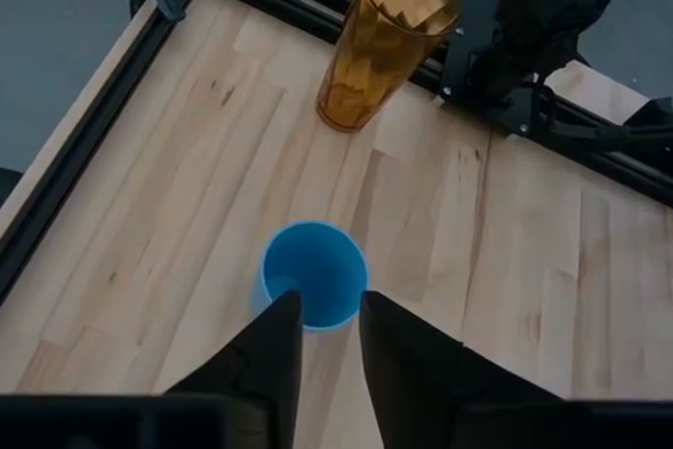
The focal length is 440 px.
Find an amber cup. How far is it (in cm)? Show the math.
Location: (399, 24)
Edges: (346, 16), (409, 75)
Apparent size = √((409 − 346)² + (75 − 16)²) = 86 px
True size ≈ 7.3 cm
Depth = focal length × true size ÷ apparent size = 440 × 7.3 ÷ 86 = 37.3 cm
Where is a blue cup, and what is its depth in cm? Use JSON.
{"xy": [313, 260], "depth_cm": 35.7}
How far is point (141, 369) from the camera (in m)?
0.344
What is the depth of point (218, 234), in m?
0.400
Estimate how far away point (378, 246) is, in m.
0.440
